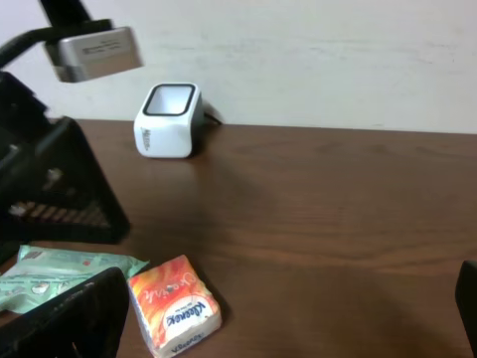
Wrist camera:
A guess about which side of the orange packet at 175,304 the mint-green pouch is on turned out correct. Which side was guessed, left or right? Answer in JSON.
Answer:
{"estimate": "left"}
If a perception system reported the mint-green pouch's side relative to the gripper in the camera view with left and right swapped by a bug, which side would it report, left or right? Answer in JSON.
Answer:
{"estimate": "right"}
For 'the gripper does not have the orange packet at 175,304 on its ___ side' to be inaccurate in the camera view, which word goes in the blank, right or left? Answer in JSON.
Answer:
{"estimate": "left"}
